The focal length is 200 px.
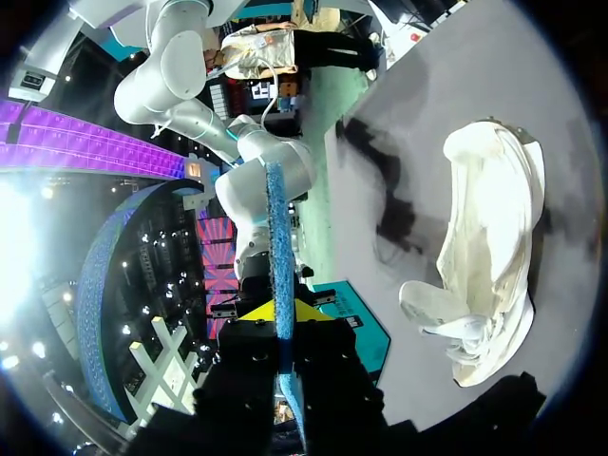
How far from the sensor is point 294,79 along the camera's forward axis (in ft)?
13.514

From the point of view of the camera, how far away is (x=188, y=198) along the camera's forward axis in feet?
19.808

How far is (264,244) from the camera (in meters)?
0.295

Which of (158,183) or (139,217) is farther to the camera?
(158,183)

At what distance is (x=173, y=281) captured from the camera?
5.260m

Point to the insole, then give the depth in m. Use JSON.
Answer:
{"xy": [277, 238], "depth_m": 0.078}

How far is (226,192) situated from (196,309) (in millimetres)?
7229

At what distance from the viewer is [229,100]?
4.835m

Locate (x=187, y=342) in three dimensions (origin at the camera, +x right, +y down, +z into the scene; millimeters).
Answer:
(-3557, 3774, 5102)

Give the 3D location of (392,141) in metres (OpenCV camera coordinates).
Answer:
(0.199, -0.178, 0.352)

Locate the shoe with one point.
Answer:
(484,247)

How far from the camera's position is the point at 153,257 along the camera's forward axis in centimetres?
453.0

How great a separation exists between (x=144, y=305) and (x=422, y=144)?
582.3cm

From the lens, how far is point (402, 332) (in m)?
0.360

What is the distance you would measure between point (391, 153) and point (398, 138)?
1.63 inches

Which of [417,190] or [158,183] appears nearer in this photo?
[417,190]

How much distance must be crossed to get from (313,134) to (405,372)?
4193mm

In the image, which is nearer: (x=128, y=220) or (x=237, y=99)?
(x=128, y=220)

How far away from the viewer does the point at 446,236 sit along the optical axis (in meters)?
0.147
